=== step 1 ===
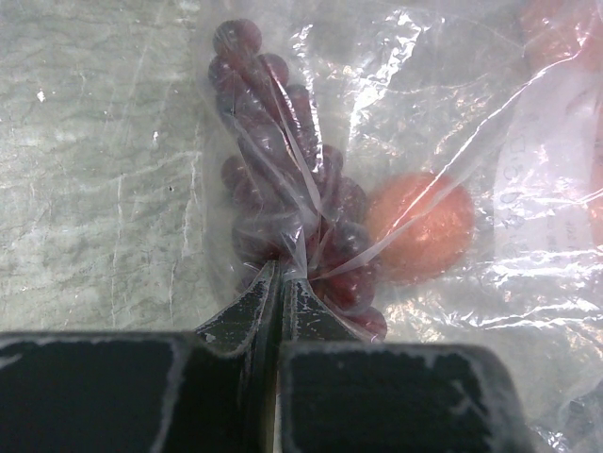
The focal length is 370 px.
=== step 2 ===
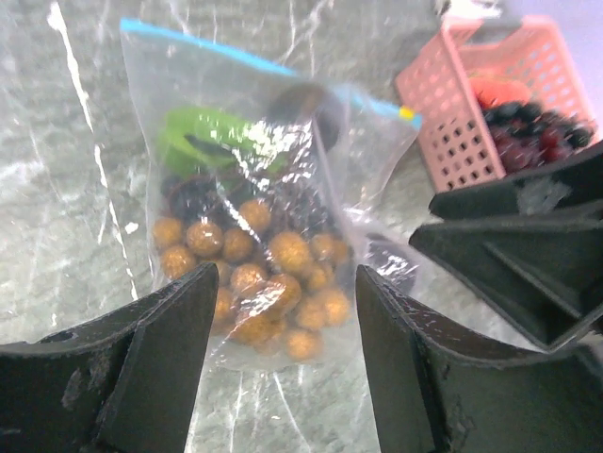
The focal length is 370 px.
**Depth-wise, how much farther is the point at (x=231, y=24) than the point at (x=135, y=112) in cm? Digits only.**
5.5

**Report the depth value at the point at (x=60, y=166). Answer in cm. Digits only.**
24.8

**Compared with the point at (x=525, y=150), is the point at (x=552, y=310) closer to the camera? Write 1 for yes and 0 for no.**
1

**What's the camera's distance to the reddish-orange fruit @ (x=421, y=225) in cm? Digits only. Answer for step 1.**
18.8

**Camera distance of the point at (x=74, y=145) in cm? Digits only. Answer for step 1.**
15.6

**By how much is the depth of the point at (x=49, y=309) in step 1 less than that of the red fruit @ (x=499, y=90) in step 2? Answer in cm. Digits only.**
30.9

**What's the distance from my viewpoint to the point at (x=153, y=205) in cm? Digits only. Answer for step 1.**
16.7

